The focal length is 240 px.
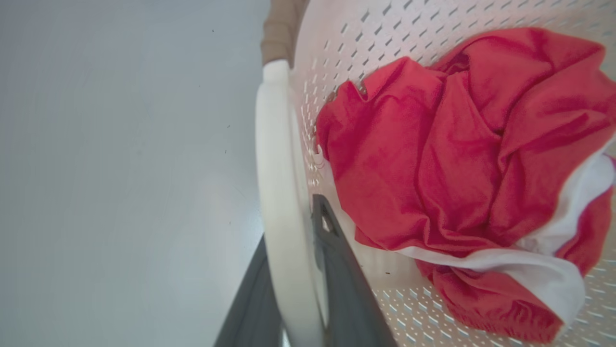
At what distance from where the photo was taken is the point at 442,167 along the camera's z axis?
17.2 centimetres

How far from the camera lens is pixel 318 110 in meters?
0.184

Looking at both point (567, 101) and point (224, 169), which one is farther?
point (224, 169)

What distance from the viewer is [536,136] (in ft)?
0.453

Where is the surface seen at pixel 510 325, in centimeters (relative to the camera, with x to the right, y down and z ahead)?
(12.1, 9.5, 13.3)

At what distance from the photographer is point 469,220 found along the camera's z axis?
0.538ft

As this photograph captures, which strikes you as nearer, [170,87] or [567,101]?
[567,101]

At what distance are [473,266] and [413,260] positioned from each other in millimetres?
63

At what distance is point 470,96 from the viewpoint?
0.166 meters

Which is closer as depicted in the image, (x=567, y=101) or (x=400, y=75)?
(x=567, y=101)

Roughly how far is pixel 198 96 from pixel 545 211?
26.4 cm

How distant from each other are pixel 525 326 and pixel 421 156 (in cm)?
12.0

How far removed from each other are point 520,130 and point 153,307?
0.321 meters

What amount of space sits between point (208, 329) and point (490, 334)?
22.5 cm

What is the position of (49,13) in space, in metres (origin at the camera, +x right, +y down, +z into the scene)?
(-0.239, -0.141, 0.203)

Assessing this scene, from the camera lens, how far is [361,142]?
0.196m

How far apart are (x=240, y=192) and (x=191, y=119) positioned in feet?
0.257

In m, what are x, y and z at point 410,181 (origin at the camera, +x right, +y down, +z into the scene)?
(0.082, 0.013, 0.187)

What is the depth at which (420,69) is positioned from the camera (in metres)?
0.180

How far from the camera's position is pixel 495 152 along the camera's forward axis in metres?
0.157

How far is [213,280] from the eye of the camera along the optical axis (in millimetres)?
211
